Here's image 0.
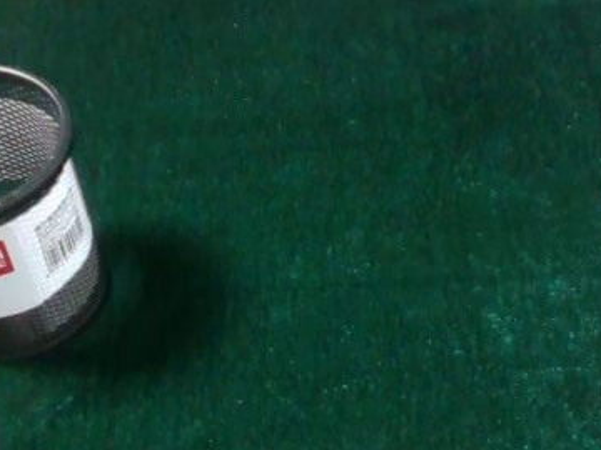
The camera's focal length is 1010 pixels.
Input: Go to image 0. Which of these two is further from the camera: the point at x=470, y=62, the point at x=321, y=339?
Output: The point at x=470, y=62
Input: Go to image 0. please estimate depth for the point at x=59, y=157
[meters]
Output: ~0.400 meters
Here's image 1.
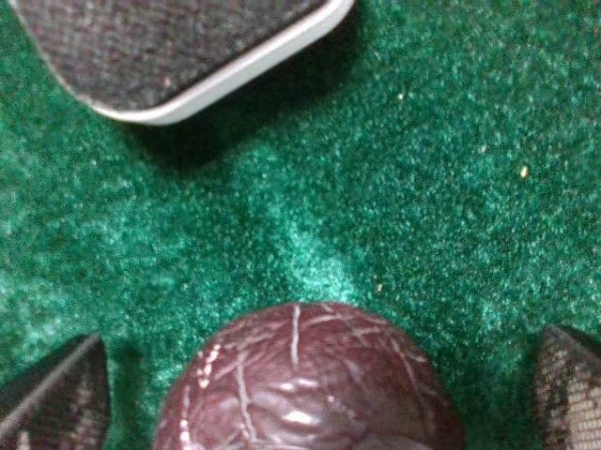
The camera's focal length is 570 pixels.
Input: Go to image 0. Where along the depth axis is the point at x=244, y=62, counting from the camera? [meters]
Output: ~0.577 meters
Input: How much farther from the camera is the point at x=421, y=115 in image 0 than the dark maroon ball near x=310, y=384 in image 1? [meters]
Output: 0.448 meters
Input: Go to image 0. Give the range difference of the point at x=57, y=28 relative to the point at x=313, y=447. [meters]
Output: ~0.190 meters
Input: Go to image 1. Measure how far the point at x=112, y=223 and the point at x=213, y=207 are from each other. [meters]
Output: ~0.023 meters
